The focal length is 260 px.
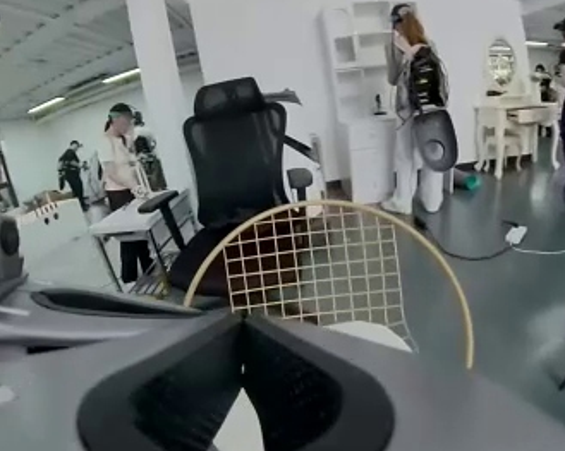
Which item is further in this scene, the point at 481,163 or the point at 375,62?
the point at 481,163

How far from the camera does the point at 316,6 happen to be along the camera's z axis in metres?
2.025

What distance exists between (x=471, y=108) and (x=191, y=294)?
10.606ft

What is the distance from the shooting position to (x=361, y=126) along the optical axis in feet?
6.643

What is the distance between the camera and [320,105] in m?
2.412

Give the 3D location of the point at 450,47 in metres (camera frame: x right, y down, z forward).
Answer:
(1.813, -1.753, 2.114)

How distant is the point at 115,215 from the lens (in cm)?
155.9

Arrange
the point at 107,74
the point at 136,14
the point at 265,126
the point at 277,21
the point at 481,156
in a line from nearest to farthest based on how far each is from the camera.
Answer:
the point at 265,126 → the point at 136,14 → the point at 277,21 → the point at 481,156 → the point at 107,74

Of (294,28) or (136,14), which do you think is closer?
(136,14)

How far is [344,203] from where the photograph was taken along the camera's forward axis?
1.858 feet

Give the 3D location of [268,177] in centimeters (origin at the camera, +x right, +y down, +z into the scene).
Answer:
(-6.0, -21.8, 116.3)

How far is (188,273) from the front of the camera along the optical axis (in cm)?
91.9

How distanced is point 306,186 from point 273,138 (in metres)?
0.450

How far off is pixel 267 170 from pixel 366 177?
1.320 metres

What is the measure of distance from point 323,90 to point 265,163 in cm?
166.2

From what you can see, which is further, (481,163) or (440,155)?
(481,163)

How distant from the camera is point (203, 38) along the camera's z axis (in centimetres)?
221.3

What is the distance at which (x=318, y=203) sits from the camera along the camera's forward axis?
1.915ft

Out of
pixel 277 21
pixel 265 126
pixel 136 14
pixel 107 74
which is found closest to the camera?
pixel 265 126

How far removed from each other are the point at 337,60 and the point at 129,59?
369.4 cm

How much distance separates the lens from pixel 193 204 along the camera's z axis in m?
2.057

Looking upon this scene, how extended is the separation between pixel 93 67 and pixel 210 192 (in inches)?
179.30

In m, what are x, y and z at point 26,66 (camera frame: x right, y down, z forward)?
(-3.792, -2.310, 2.293)
